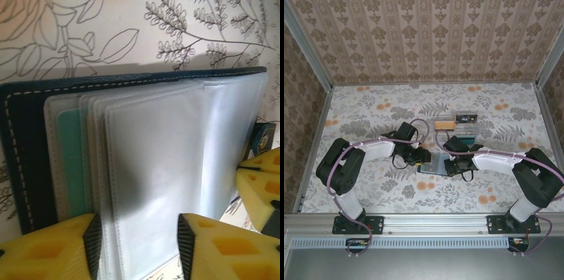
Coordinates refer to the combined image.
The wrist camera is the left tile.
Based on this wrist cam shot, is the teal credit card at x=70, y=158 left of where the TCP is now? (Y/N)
Y
